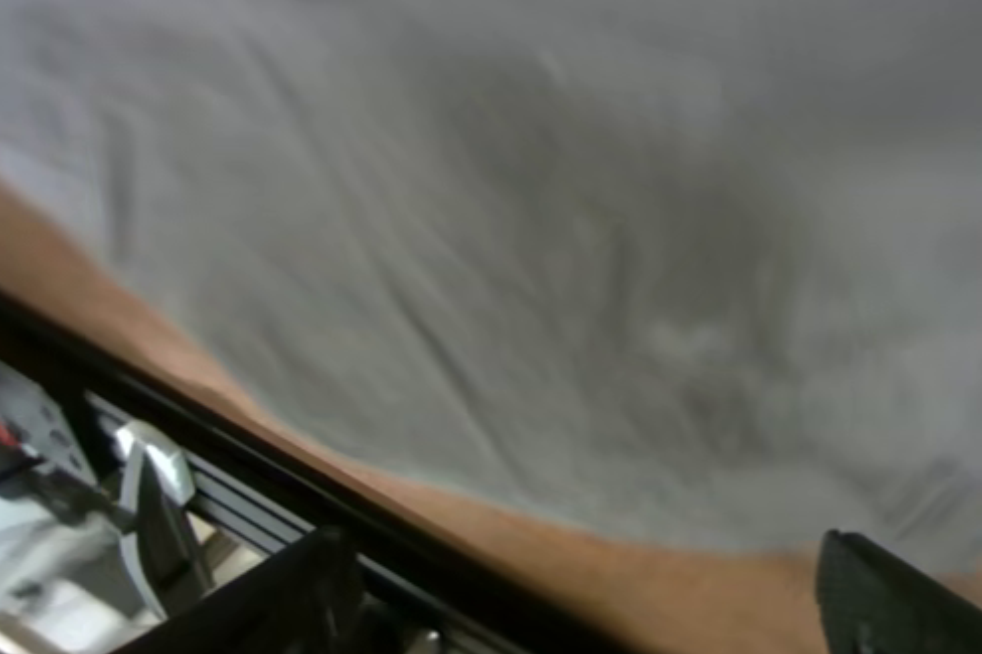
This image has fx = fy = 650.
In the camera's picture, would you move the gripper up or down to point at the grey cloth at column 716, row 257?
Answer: up
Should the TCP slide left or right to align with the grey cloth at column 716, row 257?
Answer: right
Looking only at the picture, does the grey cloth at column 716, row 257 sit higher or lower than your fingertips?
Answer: higher
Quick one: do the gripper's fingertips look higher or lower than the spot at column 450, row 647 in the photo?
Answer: higher
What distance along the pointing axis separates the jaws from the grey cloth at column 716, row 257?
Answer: approximately 43 mm
